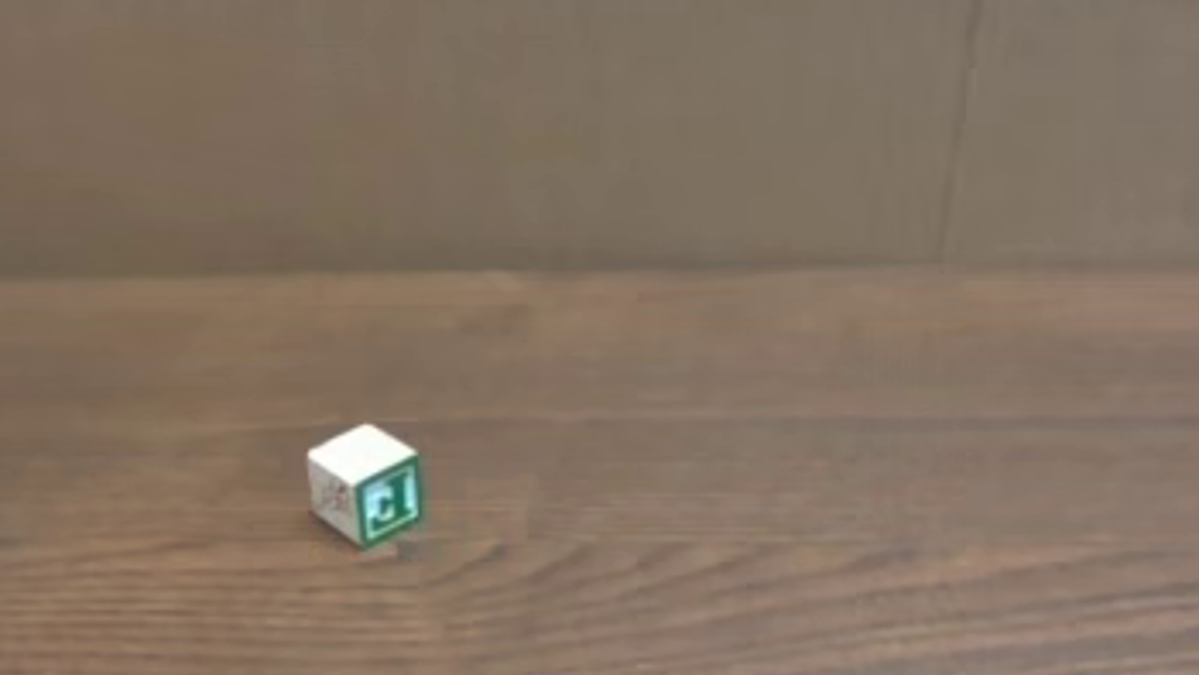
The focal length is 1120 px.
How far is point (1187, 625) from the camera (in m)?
0.35
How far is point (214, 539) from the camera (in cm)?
41.3
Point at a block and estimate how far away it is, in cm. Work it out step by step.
Position in the image: (364, 464)
Edges: (317, 510), (419, 459)
Size in pixels = √((419 − 317)² + (510 − 459)²) = 114 px
True size ≈ 4.1 cm
Depth = focal length × true size / size in pixels = 1120 × 4.1 / 114 = 40.3 cm
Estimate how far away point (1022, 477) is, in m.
0.42
